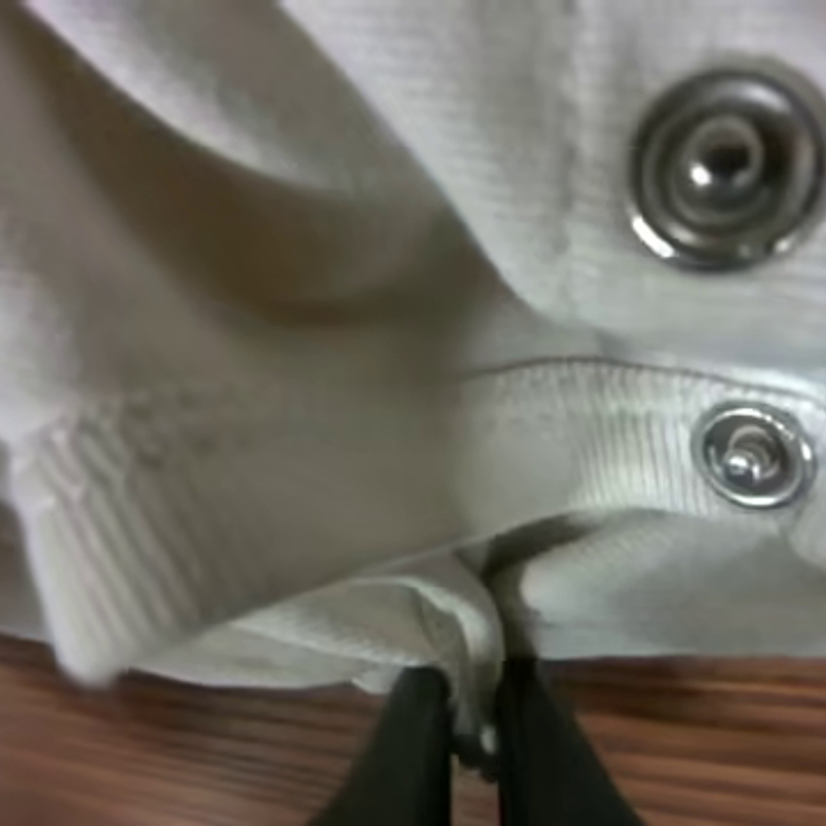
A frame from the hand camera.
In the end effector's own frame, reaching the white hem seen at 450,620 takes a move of 5 mm left, 8 mm up and 2 mm forward.
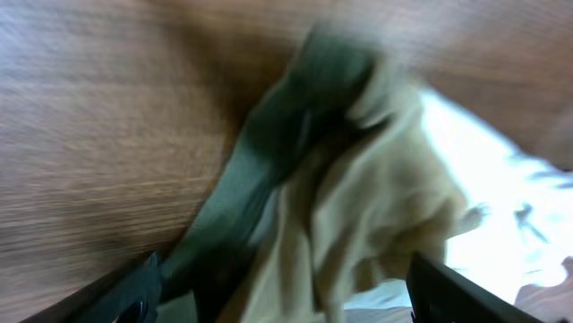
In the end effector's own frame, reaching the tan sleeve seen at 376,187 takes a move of 41 mm right, 4 mm up and 42 mm forward.
